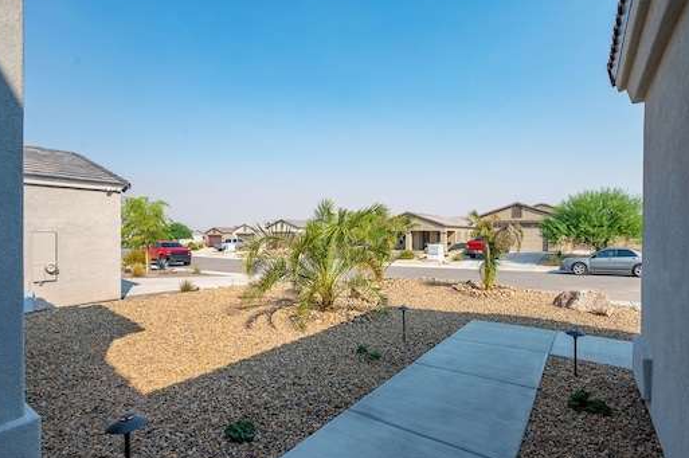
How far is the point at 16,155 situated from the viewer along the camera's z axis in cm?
265

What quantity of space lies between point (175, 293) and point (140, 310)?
3.31 m

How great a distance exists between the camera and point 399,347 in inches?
242

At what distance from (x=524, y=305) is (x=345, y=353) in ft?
21.1

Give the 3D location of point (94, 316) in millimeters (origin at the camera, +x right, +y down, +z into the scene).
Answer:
(-5679, 2027, 8688)

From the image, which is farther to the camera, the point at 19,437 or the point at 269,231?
the point at 269,231

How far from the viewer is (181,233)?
207 feet

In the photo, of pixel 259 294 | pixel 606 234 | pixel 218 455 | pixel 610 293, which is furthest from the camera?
pixel 606 234

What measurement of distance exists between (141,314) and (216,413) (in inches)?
236

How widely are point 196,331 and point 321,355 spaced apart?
2.95 m

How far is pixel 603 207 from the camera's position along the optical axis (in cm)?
2431

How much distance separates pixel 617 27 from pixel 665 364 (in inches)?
146

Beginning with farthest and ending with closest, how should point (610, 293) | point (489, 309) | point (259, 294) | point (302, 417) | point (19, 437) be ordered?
point (610, 293)
point (489, 309)
point (259, 294)
point (302, 417)
point (19, 437)

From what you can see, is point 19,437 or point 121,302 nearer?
point 19,437

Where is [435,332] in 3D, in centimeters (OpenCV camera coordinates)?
(184, 208, 706)

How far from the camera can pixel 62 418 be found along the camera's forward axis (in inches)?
154

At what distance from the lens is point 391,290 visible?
1290 centimetres

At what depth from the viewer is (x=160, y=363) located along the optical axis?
558 cm

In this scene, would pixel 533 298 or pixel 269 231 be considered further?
pixel 533 298

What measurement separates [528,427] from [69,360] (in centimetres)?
637

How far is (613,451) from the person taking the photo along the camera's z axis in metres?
3.02

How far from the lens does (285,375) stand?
4.92m

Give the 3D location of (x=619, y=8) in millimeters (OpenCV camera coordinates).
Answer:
(3031, -2411, 3872)
